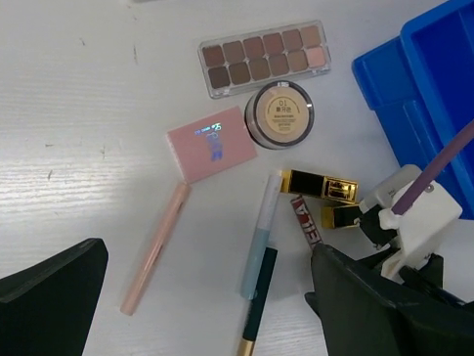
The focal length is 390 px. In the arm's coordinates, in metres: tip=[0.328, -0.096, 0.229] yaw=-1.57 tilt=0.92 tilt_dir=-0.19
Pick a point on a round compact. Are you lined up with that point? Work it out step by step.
Round compact: pixel (279, 112)
Going straight down, the gripper lands at: (159, 227)
Offset right in the image ≈ 0.107 m
Offset up in the image ≈ 0.108 m
Image right, in the arm's axes = (cos(yaw), sin(yaw)) = (cos(-1.57), sin(-1.57)) = (0.001, -1.000)
Image up, in the arm's axes = (-sin(yaw), cos(yaw)) = (1.000, 0.001)
Move = offset right × image right + offset up × image up = 0.107 × (0.001, -1.000) + 0.108 × (1.000, 0.001) = (0.108, -0.107) m
New position = tip + move = (0.328, -0.096) + (0.108, -0.107) = (0.436, -0.203) m
Distance to move = √(0.108² + (-0.107)²) = 0.152 m
Lined up (within 0.02 m)? 0.152 ≥ 0.02, so no
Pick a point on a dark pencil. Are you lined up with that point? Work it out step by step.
Dark pencil: pixel (246, 347)
Going straight down, the gripper lands at: (159, 227)
Offset right in the image ≈ 0.085 m
Offset up in the image ≈ -0.117 m
Image right, in the arm's axes = (cos(yaw), sin(yaw)) = (cos(-1.57), sin(-1.57)) = (0.001, -1.000)
Image up, in the arm's axes = (-sin(yaw), cos(yaw)) = (1.000, 0.001)
Move = offset right × image right + offset up × image up = 0.085 × (0.001, -1.000) + (-0.117) × (1.000, 0.001) = (-0.117, -0.085) m
New position = tip + move = (0.328, -0.096) + (-0.117, -0.085) = (0.211, -0.181) m
Distance to move = √((-0.117)² + (-0.085)²) = 0.145 m
Lined up (within 0.02 m)? 0.145 ≥ 0.02, so no
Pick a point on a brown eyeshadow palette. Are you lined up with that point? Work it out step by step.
Brown eyeshadow palette: pixel (239, 64)
Going straight down, the gripper lands at: (159, 227)
Offset right in the image ≈ 0.074 m
Offset up in the image ≈ 0.157 m
Image right, in the arm's axes = (cos(yaw), sin(yaw)) = (cos(-1.57), sin(-1.57)) = (0.001, -1.000)
Image up, in the arm's axes = (-sin(yaw), cos(yaw)) = (1.000, 0.001)
Move = offset right × image right + offset up × image up = 0.074 × (0.001, -1.000) + 0.157 × (1.000, 0.001) = (0.157, -0.074) m
New position = tip + move = (0.328, -0.096) + (0.157, -0.074) = (0.485, -0.170) m
Distance to move = √(0.157² + (-0.074)²) = 0.174 m
Lined up (within 0.02 m)? 0.174 ≥ 0.02, so no
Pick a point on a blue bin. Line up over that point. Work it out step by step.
Blue bin: pixel (461, 56)
Going straight down, the gripper lands at: (159, 227)
Offset right in the image ≈ 0.290 m
Offset up in the image ≈ 0.172 m
Image right, in the arm's axes = (cos(yaw), sin(yaw)) = (cos(-1.57), sin(-1.57)) = (0.001, -1.000)
Image up, in the arm's axes = (-sin(yaw), cos(yaw)) = (1.000, 0.001)
Move = offset right × image right + offset up × image up = 0.290 × (0.001, -1.000) + 0.172 × (1.000, 0.001) = (0.172, -0.290) m
New position = tip + move = (0.328, -0.096) + (0.172, -0.290) = (0.500, -0.386) m
Distance to move = √(0.172² + (-0.290)²) = 0.337 m
Lined up already (within 0.02 m)? 0.337 ≥ 0.02, so no
